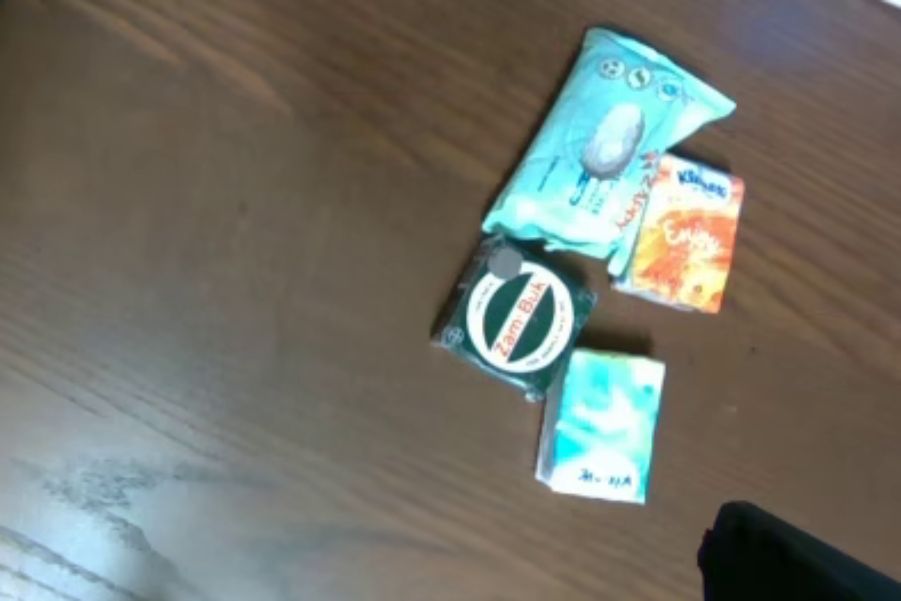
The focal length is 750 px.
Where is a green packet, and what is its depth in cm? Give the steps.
Position in the image: (513, 316)
Endpoints: (457, 282), (571, 350)
Apparent size = sqrt((571 - 457)**2 + (350 - 282)**2) = 133 px
Physical size ~ 6.8 cm
Depth = focal length * physical size / apparent size = 750 * 6.8 / 133 = 38.3 cm
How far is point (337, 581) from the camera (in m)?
0.390
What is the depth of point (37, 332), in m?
0.375
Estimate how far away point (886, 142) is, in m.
0.430
